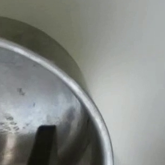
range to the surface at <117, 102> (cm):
28
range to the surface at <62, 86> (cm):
27
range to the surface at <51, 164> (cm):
13
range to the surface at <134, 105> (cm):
28
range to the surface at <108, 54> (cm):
27
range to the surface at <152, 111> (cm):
28
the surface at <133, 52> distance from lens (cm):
27
